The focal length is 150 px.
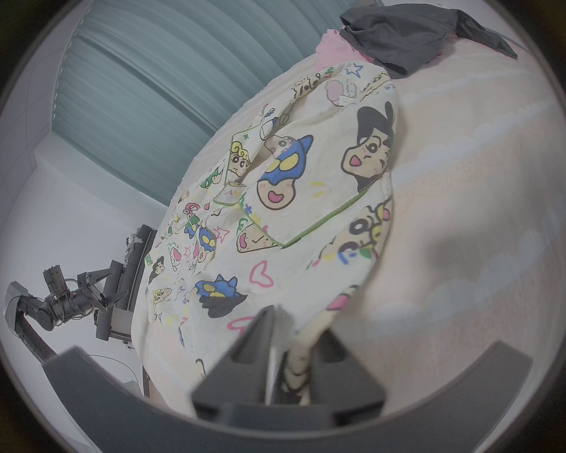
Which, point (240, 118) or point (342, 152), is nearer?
point (342, 152)

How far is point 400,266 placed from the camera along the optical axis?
0.062 m

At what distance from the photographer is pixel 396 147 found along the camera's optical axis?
0.086m

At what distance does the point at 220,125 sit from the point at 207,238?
1.521 meters

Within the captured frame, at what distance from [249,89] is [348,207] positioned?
4.875 feet

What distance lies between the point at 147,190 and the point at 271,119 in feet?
8.385

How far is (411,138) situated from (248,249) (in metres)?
0.156

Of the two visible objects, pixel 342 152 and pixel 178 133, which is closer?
pixel 342 152

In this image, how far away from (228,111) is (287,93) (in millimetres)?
1408

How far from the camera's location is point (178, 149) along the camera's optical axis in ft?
4.464

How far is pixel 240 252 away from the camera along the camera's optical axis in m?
0.131

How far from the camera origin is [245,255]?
12.7 centimetres

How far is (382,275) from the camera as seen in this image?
0.215ft

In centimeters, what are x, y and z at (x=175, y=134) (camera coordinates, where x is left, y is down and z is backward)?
(109.9, -95.0, -122.3)

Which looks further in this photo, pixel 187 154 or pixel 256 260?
pixel 187 154

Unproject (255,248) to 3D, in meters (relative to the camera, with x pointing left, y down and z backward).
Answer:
(0.022, 0.017, -0.123)

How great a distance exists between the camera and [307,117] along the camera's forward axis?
0.151 m

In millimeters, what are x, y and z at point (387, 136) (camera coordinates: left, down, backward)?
(-71, -61, -80)

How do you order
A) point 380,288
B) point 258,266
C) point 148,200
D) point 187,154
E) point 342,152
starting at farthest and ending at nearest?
point 148,200, point 187,154, point 258,266, point 342,152, point 380,288

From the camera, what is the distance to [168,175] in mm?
1622

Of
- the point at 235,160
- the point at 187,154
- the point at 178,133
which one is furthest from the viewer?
the point at 187,154

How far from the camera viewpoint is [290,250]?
10.4 cm

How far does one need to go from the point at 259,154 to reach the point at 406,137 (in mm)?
169
